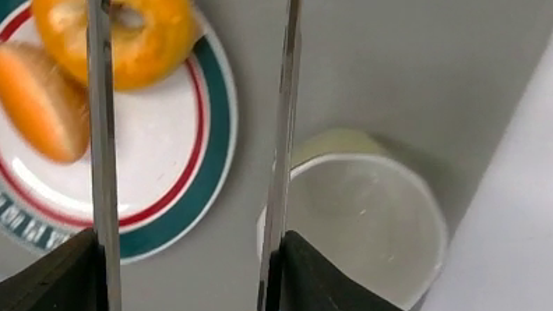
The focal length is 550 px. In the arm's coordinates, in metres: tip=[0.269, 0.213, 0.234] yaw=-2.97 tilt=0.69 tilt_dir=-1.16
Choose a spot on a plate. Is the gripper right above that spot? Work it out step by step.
Plate: at (175, 126)
Where the gripper would land: (268, 138)
Error right in the picture ≈ -0.060 m
Error up in the picture ≈ 0.006 m
Picture right, in the arm's axes = (cos(yaw), sin(yaw)) = (cos(-2.97), sin(-2.97)) = (-0.985, -0.171)
Picture up, in the arm's axes = (-sin(yaw), cos(yaw)) = (0.171, -0.985)
Move = error right × picture right + error up × picture up = -0.060 × (-0.985, -0.171) + 0.006 × (0.171, -0.985) = (0.060, 0.004) m
New position = tip + move = (0.269, 0.213) + (0.060, 0.004) = (0.329, 0.217) m
Distance to move = √(0.060² + 0.004²) = 0.060 m
Lined up (within 0.02 m)? 0.060 ≥ 0.02, so no
